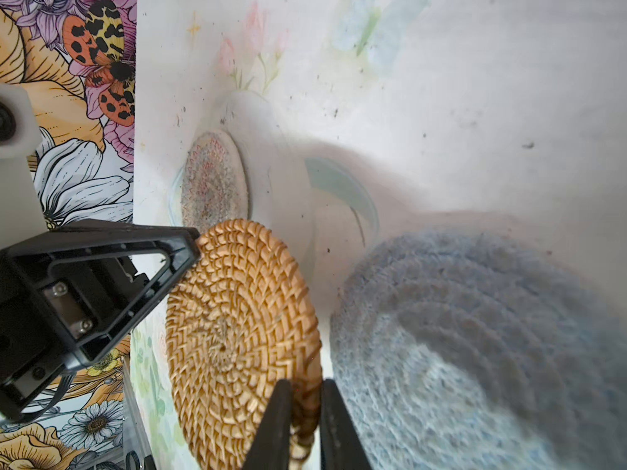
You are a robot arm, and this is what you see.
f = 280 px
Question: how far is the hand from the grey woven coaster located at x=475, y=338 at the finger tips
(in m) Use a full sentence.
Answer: The gap from the gripper tips to the grey woven coaster located at x=475, y=338 is around 0.059 m.

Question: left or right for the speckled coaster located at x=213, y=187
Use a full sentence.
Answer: To center on the speckled coaster located at x=213, y=187, the arm must translate left.

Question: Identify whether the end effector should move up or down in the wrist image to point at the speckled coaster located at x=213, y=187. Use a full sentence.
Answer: In this camera frame, the fingers aim at the speckled coaster located at x=213, y=187 once they move up.

